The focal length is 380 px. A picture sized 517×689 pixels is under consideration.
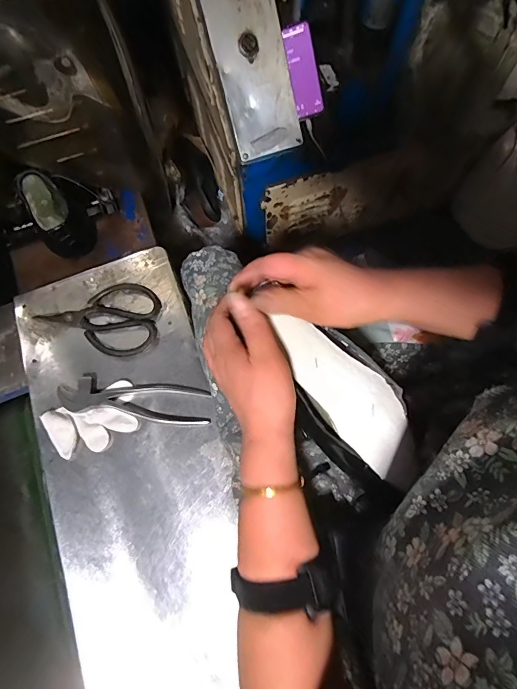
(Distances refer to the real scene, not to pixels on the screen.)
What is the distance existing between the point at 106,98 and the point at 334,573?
0.576 meters

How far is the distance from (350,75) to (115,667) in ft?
3.421

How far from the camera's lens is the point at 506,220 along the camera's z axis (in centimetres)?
126.6

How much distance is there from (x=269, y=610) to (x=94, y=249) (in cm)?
57.1

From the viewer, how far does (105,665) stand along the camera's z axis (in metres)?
0.398

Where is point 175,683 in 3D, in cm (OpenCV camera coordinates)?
(-8.7, 35.5, 39.8)

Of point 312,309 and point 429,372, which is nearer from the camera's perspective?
point 312,309

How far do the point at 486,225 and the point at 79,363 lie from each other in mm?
1354

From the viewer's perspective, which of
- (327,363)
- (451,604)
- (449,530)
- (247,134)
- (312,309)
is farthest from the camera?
(247,134)

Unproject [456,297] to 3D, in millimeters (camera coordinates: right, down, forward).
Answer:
(164, -39, 315)

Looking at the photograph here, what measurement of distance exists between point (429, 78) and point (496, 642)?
89.2 cm

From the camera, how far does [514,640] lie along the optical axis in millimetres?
164

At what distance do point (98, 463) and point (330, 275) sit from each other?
361mm

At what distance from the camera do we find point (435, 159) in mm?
897

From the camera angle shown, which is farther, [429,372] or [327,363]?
[429,372]

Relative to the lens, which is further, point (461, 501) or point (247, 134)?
point (247, 134)

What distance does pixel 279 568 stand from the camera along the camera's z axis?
0.280 m

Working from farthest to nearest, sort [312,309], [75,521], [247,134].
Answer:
[247,134] > [75,521] > [312,309]

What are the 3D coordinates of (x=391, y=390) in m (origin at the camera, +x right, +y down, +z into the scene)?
(0.130, 0.045, 0.372)

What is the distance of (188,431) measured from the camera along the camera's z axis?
46.8 cm

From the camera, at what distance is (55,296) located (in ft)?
1.735

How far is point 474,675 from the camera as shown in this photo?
168 mm

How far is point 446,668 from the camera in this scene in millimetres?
181
